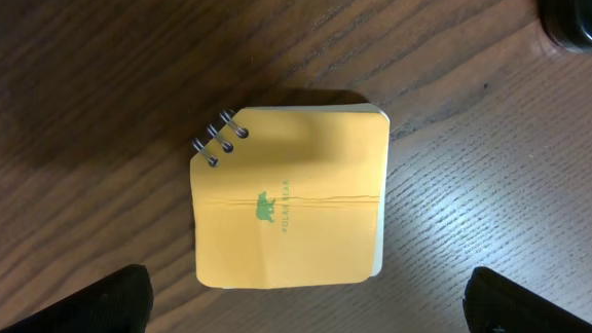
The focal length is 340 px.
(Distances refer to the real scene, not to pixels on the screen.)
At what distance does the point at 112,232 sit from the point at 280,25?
12.1cm

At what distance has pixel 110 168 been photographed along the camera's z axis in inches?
5.86

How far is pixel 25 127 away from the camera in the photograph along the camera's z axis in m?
0.14

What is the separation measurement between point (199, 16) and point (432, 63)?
100 millimetres

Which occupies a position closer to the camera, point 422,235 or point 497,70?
point 497,70

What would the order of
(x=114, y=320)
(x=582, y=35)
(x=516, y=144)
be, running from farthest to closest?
(x=516, y=144)
(x=582, y=35)
(x=114, y=320)

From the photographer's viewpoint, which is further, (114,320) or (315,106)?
(315,106)

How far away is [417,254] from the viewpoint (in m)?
0.17

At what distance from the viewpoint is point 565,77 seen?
15.0 cm

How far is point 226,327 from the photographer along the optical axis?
0.578 feet

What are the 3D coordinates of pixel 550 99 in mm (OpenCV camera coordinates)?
(120, -32, 153)

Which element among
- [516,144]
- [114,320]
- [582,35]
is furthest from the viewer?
[516,144]

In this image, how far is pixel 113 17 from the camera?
0.13 metres

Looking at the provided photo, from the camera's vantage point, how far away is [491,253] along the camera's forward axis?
0.17 m

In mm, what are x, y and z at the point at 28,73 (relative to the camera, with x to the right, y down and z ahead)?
(-108, -38, 137)

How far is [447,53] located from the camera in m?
0.14

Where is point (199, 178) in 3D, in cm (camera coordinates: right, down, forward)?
(-3.9, 0.5, 13.6)

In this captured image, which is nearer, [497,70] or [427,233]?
[497,70]

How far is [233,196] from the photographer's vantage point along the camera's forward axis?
13.9cm

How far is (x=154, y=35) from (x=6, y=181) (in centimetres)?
9.2

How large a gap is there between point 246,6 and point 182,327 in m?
0.16

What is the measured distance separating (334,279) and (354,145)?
6.3cm

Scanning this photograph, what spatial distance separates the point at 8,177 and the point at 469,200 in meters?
0.21
